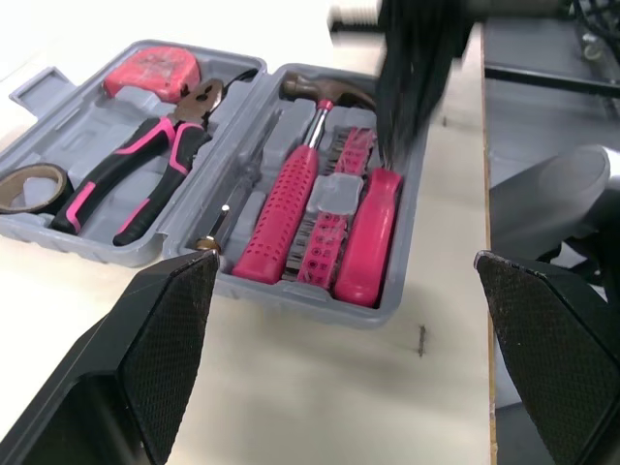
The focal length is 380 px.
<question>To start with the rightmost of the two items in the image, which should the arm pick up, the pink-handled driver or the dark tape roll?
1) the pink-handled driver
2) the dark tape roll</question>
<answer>1)</answer>
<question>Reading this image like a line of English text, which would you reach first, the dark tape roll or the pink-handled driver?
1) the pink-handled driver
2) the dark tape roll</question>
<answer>2)</answer>
